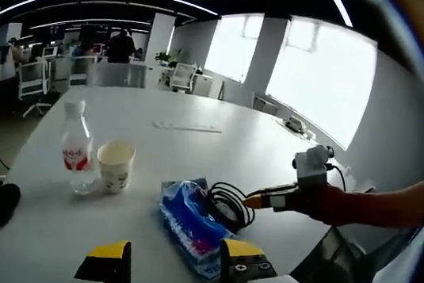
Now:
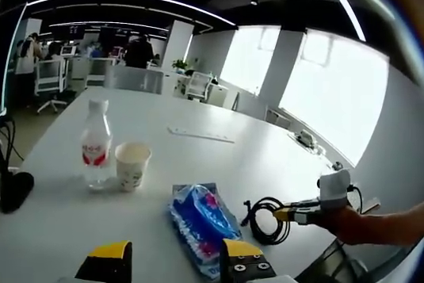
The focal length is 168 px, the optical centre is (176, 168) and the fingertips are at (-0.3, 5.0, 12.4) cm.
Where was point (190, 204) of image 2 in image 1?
[180, 202]
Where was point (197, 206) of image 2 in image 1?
[187, 203]
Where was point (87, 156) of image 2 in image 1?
[69, 162]
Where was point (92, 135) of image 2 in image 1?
[71, 139]
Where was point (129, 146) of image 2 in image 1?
[111, 146]
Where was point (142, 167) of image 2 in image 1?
[126, 168]
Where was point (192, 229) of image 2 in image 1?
[183, 227]
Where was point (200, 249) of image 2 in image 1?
[193, 247]
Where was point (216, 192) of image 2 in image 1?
[206, 187]
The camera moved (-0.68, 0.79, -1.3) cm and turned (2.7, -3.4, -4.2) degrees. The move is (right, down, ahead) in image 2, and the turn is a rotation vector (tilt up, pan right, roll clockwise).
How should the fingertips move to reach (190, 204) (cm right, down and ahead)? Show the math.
In image 1: (180, 202)
Lens distortion: small
Without the rotation = (180, 202) rotated by (-2.7, 3.4, 4.2) degrees = (187, 211)
Disparity in y = 211 − 204 = 7 px, too small to triangulate
Depth ≈ 29.8 cm
Right of the camera = (x − centre x) × depth ÷ focal length = (190 − 176) × 29.8 ÷ 168 = 2.5 cm
Down from the camera = (y − centre y) × depth ÷ focal length = (204 − 168) × 29.8 ÷ 168 = 6.4 cm
Offset = (right, down, depth) − fingertips = (2.5, 6.4, 29.8) − (-0.3, 5.0, 12.4) = (2.8, 1.4, 17.4) cm
Between the fingers? no
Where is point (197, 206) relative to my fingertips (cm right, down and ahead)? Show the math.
In image 1: (187, 203)
Lens distortion: small
Without the rotation = (187, 203) rotated by (-2.7, 3.4, 4.2) degrees = (194, 213)
Disparity in y = 213 − 206 = 7 px, too small to triangulate
Depth ≈ 29.5 cm
Right of the camera ≈ 3.8 cm
Down from the camera ≈ 6.8 cm
Offset = (right, down, depth) − fingertips = (3.8, 6.8, 29.5) − (-0.3, 5.0, 12.4) = (4.1, 1.8, 17.1) cm
Between the fingers? no
